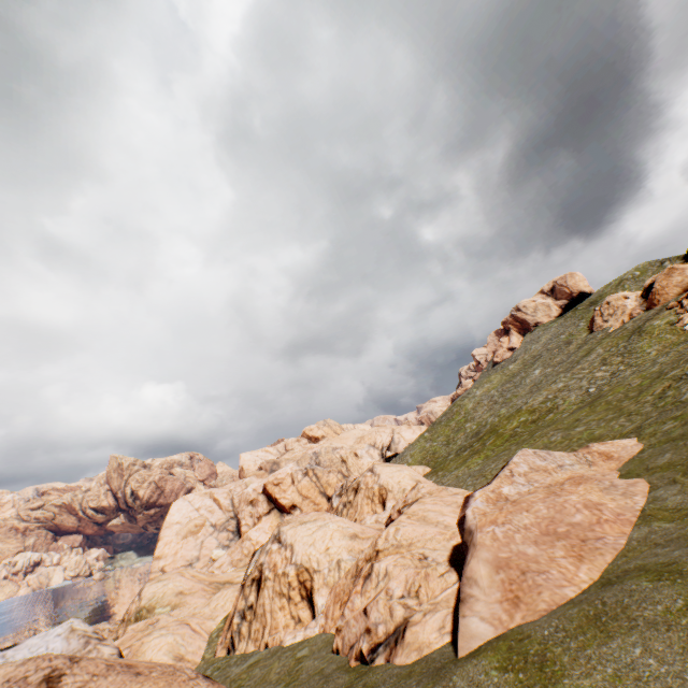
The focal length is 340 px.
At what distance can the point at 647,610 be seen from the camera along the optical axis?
5320mm

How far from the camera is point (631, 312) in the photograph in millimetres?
63312

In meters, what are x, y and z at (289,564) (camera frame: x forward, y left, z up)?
(21.56, 3.40, -13.85)

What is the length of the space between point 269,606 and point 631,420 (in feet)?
86.8

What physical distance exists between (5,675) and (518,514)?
17.7m

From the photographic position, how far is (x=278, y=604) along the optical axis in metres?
20.4

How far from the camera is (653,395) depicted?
25.3 meters

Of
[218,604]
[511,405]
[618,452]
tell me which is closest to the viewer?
[618,452]

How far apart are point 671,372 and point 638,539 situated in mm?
26473

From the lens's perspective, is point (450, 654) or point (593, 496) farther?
point (593, 496)

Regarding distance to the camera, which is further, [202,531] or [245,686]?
[202,531]

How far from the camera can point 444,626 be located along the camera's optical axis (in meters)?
9.60

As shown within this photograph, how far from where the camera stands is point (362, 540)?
2277 centimetres

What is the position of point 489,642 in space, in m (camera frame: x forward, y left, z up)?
(6.80, -2.88, -5.90)

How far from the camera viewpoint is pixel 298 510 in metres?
71.8

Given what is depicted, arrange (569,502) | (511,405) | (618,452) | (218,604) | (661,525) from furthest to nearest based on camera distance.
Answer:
(511,405) → (218,604) → (618,452) → (569,502) → (661,525)

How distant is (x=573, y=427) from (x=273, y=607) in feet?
87.3

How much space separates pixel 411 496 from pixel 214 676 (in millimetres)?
15087

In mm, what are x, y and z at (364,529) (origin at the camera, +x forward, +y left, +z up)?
(24391, -1486, -13148)

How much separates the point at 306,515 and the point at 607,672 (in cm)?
2560

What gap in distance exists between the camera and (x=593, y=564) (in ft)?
28.1

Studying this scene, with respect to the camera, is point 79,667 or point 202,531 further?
point 202,531

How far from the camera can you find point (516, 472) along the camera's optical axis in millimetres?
15992
